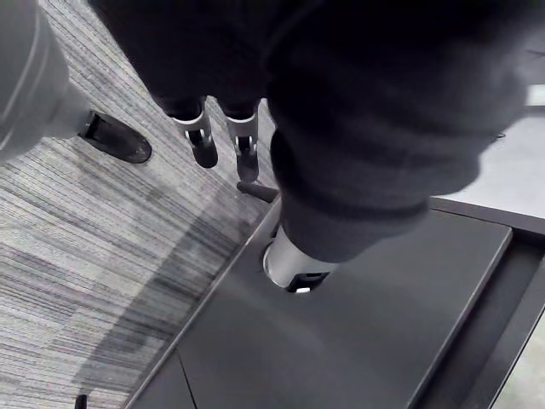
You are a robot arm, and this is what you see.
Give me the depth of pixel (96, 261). 56.1 cm
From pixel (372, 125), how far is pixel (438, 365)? 23.8 cm
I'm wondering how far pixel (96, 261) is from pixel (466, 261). 65.8 cm
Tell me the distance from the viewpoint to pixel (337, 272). 31.3 cm
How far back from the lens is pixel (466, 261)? 23.5 cm
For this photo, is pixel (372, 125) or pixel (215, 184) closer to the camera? pixel (372, 125)
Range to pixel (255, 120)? 13.5 cm
